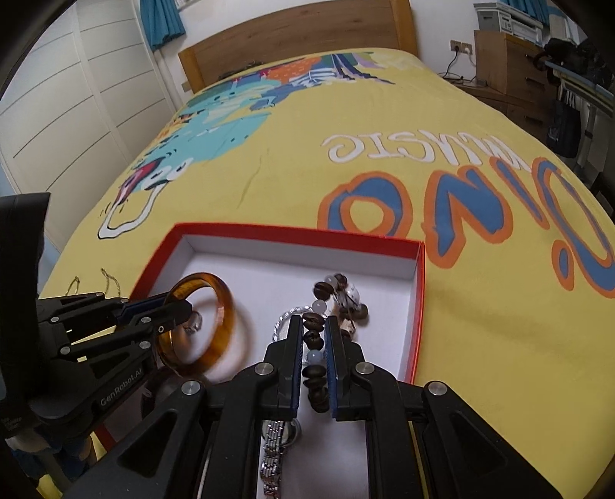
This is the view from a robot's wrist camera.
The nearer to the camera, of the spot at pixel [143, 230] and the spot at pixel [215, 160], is the spot at pixel [143, 230].
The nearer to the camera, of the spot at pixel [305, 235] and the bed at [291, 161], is the spot at pixel [305, 235].
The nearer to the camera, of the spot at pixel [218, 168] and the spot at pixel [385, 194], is the spot at pixel [385, 194].
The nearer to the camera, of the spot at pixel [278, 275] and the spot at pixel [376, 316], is the spot at pixel [376, 316].
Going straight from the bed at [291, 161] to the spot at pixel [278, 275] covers 17.6 centimetres.
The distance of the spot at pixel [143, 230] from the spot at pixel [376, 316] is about 33.0 centimetres.
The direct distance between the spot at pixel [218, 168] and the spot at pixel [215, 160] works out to 4.9 centimetres.
